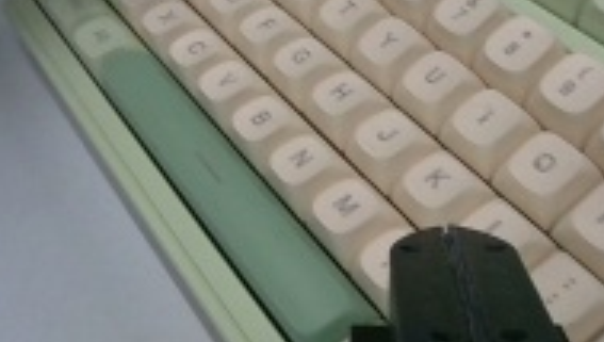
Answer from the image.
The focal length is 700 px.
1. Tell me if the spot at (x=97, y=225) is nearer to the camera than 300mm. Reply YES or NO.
YES
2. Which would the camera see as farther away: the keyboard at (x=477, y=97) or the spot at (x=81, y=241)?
The farther one is the spot at (x=81, y=241).
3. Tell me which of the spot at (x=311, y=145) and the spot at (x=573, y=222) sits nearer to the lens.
That would be the spot at (x=573, y=222).
